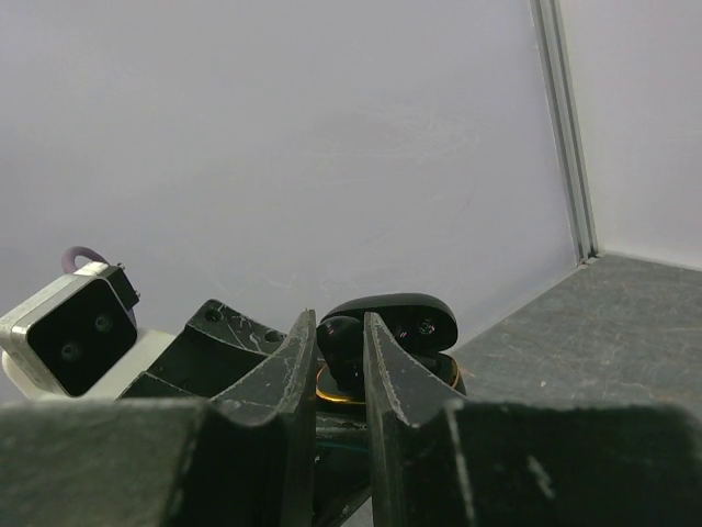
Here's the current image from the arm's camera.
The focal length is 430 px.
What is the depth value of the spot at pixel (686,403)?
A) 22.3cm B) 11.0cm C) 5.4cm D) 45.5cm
D) 45.5cm
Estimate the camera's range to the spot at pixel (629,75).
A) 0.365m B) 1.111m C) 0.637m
C) 0.637m
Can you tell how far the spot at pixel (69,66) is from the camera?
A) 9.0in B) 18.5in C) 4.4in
B) 18.5in
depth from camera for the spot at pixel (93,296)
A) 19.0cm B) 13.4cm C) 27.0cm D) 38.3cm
A) 19.0cm
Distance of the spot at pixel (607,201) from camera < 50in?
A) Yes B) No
A) Yes
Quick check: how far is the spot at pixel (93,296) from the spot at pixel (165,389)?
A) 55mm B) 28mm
A) 55mm
